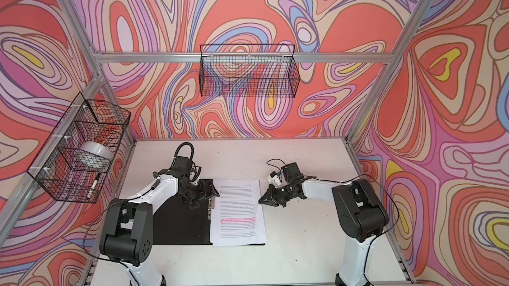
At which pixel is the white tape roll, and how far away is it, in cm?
(92, 154), 70.8 cm
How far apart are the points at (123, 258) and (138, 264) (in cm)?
3.9
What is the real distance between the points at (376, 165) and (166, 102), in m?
1.038
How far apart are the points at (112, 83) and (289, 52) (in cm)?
77.9
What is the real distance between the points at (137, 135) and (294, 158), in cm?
85.3
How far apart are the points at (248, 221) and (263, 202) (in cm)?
9.8
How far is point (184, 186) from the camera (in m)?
0.727
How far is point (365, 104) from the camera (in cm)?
111.1
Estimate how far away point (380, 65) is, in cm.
96.5
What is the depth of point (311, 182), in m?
0.723
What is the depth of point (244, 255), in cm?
84.8
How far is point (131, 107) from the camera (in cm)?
111.1
